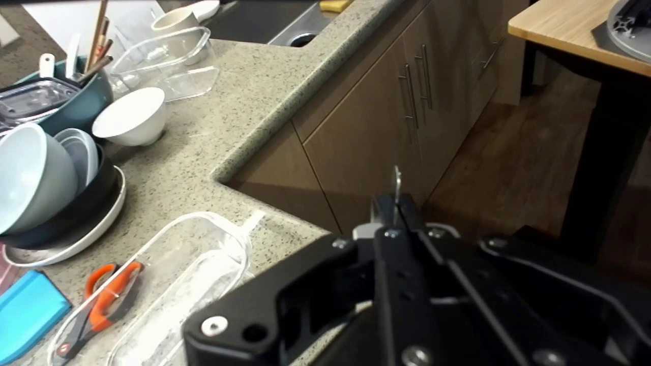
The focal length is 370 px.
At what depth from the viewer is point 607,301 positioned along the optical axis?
0.309 feet

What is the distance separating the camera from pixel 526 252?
11.5 cm

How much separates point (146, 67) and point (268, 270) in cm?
77.0

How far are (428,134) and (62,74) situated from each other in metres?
0.96

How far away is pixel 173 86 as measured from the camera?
2.467ft

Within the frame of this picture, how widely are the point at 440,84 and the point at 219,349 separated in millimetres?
1170

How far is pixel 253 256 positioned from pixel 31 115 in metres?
0.45

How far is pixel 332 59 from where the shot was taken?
0.69 meters

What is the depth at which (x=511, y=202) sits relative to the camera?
4.431 ft

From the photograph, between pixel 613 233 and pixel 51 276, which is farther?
pixel 613 233

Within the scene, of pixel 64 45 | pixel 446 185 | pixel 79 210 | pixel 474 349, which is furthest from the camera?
pixel 446 185

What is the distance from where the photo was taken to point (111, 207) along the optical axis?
1.657 feet

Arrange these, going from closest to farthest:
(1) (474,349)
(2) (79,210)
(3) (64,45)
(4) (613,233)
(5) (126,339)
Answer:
(1) (474,349) → (5) (126,339) → (2) (79,210) → (3) (64,45) → (4) (613,233)

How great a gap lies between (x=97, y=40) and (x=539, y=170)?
56.62 inches

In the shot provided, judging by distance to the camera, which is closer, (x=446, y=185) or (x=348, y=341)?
(x=348, y=341)

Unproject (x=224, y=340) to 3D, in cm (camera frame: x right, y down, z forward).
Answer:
(-2.3, 3.4, 8.2)

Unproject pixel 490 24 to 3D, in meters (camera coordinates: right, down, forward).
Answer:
(0.577, -0.570, 1.330)

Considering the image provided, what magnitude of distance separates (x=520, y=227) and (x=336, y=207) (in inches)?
30.24

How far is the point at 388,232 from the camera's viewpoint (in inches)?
5.02

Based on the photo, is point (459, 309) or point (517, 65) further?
point (517, 65)

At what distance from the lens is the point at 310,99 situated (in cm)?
66.9

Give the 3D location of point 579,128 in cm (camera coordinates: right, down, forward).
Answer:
(100.8, -22.3, 150.0)

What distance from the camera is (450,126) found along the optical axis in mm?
1331
